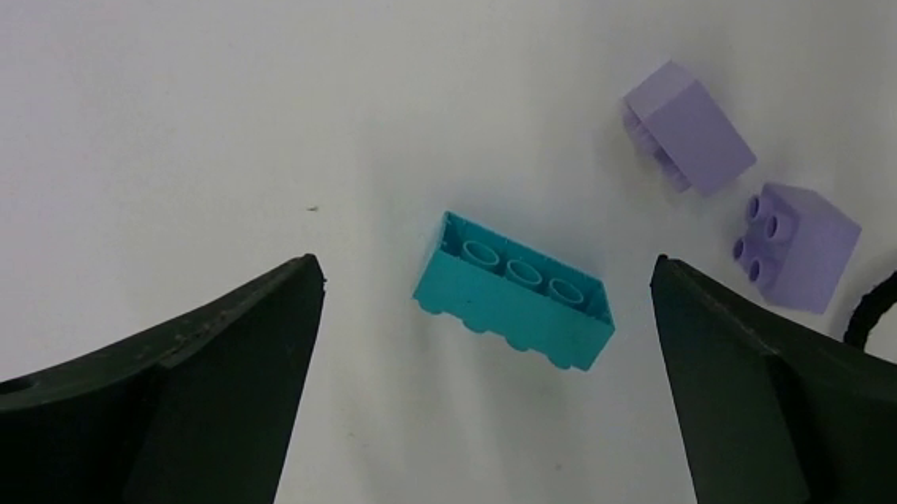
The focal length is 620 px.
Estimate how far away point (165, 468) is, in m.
0.084
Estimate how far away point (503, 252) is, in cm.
21.7
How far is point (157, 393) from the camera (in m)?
0.081
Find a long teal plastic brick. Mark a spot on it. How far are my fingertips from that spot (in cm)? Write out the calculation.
Where the fingertips would meet: pixel (484, 276), depth ≈ 14.9 cm
Long teal plastic brick: pixel (504, 289), depth ≈ 19.3 cm
Forward = object depth - fingertip depth = 19.3 - 14.9 = 4.4 cm
Right of the fingertips ≈ 0.4 cm
Down from the fingertips ≈ 1.0 cm
Total distance = √(forward² + right² + down²) = √(4.4² + 0.4² + 1.0²) = 4.5 cm
